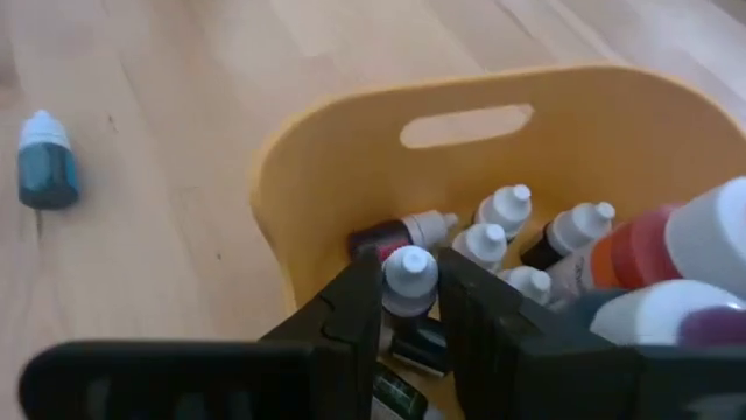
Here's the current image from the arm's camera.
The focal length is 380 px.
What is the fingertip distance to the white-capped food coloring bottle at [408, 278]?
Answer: My estimate: 0.4 inches.
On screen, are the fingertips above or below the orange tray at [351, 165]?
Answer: In the shot, the fingertips are below the orange tray at [351, 165].
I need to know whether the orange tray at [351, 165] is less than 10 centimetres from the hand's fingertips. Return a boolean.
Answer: True
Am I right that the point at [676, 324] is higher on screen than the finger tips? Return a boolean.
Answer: False.
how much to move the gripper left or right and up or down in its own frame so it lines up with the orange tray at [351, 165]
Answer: Go 0.7 inches to the left and 1.0 inches up.
